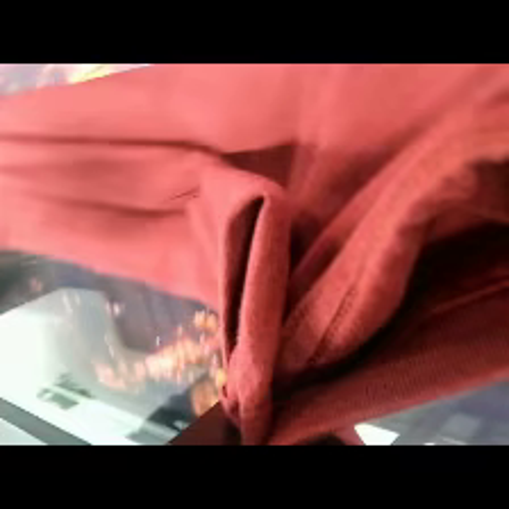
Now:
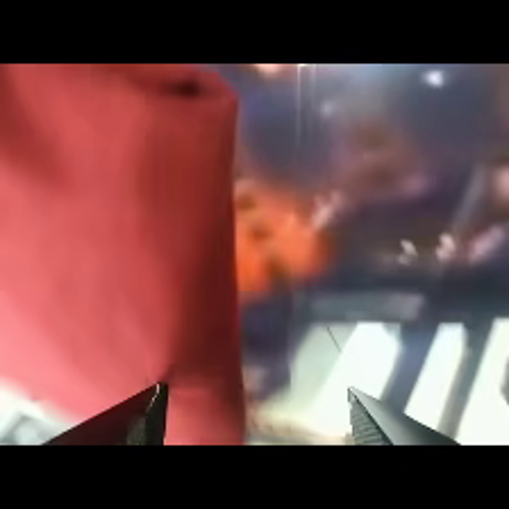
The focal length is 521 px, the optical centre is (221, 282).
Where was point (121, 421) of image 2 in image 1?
on the gripper
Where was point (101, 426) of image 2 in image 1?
on the gripper
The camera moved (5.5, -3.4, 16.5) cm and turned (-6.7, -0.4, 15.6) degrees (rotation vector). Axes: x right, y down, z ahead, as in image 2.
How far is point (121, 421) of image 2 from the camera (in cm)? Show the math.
In image 1: it moves with the camera, so can't triangulate
Estimated depth ≈ 15.3 cm
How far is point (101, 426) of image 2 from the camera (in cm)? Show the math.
In image 1: it moves with the camera, so can't triangulate
Estimated depth ≈ 14.9 cm
